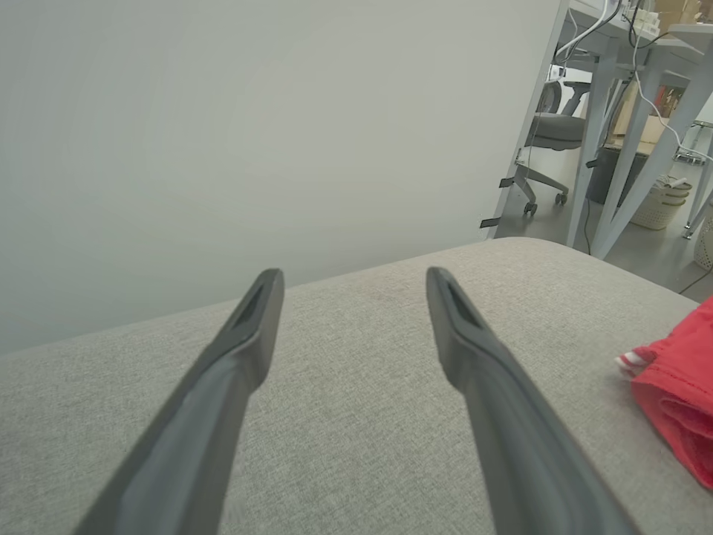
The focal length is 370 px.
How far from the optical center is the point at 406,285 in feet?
1.289

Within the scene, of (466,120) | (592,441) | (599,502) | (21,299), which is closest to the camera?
(599,502)

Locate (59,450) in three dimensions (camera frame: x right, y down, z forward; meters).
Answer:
(-0.156, 0.096, 0.180)

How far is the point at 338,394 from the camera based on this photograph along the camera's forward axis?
23.9cm

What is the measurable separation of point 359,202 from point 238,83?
10.37 inches

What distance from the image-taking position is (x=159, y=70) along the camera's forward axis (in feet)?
1.234

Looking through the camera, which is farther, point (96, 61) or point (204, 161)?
point (204, 161)

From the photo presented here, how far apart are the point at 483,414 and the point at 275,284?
0.187ft

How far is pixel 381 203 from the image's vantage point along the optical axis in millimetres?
638

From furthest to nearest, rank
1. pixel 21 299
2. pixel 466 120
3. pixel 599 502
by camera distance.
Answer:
pixel 466 120 > pixel 21 299 > pixel 599 502

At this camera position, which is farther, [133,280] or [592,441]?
[133,280]

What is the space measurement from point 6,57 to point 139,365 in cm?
32.8

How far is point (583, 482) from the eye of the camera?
0.056 metres

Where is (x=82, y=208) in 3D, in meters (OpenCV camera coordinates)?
(-0.321, -0.069, 0.402)

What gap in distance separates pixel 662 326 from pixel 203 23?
585 mm

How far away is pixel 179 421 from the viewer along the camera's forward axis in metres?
0.060

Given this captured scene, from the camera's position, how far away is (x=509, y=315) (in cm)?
35.3

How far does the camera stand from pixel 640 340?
0.343 metres

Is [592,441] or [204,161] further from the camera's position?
[204,161]

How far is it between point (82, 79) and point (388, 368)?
413 mm

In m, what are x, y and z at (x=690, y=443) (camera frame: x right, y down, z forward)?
(0.214, 0.113, 0.234)

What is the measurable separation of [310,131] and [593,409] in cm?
44.6

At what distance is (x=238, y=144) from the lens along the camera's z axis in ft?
1.509
